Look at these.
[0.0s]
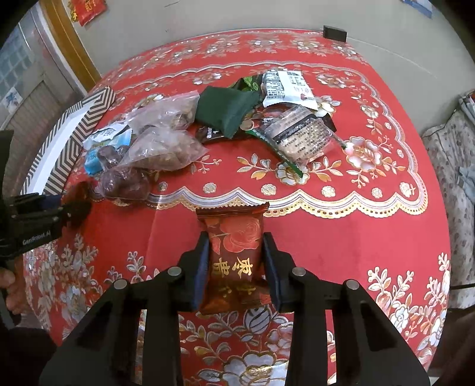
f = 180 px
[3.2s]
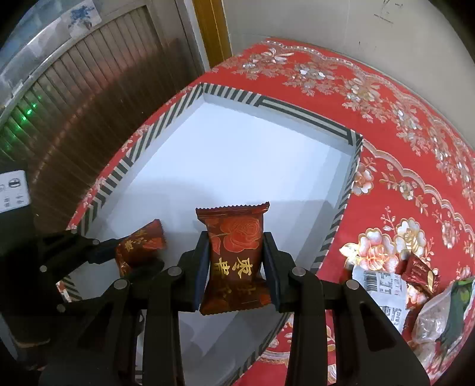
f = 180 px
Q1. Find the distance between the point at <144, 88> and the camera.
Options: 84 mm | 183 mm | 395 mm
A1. 395 mm

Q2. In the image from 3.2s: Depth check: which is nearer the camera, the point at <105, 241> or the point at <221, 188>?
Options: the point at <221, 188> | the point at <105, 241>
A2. the point at <105, 241>

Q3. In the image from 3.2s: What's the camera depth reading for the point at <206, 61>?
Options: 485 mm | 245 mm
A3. 485 mm

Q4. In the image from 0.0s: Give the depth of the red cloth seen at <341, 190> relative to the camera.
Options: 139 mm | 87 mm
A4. 139 mm

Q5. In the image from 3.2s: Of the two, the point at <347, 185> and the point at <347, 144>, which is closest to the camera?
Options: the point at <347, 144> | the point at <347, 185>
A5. the point at <347, 185>

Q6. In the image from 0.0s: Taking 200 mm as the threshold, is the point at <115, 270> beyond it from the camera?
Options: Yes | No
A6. No

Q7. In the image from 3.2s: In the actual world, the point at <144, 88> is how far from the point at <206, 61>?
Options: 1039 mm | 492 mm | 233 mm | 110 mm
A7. 233 mm

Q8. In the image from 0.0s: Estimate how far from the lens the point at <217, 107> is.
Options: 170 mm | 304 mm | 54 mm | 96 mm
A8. 170 mm

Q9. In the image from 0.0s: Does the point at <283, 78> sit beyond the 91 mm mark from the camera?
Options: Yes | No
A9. Yes

